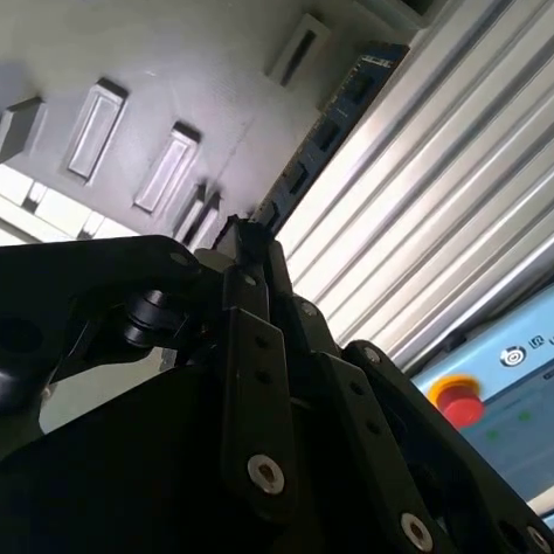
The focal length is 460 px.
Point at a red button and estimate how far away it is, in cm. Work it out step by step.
Location: (461, 404)
Edges: (450, 387), (470, 424)
Apparent span = √((470 − 450)² + (424 − 387)²) = 42 px
True span ≈ 3.0 cm
Distance = focal length × true span ÷ apparent span = 460 × 3.0 ÷ 42 = 32.9 cm
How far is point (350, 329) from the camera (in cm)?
34.6
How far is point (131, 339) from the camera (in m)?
0.104
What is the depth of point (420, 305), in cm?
33.6
